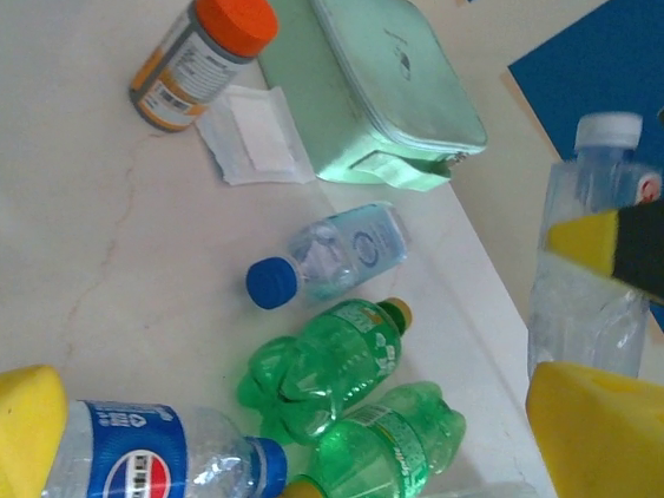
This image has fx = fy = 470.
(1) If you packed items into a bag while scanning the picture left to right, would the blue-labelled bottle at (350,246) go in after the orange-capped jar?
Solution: Yes.
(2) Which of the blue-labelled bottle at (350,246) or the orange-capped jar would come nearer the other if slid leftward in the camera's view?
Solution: The blue-labelled bottle.
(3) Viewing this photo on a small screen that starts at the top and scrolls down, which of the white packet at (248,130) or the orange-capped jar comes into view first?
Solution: The orange-capped jar.
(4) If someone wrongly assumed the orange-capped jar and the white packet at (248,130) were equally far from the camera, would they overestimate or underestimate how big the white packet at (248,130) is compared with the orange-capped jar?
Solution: Underestimate.
